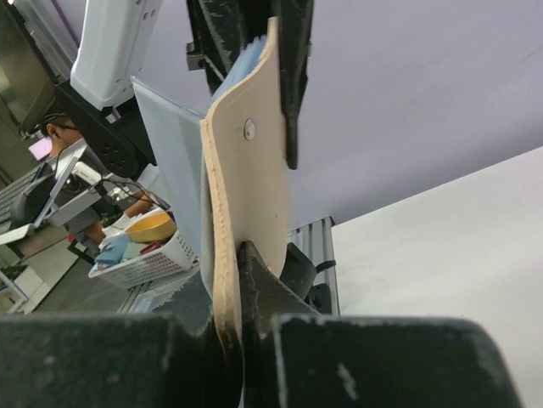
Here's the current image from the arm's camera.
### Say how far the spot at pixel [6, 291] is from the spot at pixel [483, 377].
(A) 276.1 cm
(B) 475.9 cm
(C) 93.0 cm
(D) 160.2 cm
B

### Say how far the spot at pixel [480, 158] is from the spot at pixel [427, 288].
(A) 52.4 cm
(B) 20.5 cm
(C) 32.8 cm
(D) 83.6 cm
C

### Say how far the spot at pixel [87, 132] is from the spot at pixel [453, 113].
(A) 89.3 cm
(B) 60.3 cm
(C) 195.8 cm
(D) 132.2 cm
B

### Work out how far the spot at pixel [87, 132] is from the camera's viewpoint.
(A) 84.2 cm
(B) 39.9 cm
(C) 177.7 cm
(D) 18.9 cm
B

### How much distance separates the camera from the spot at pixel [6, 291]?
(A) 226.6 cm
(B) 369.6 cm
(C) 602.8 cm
B

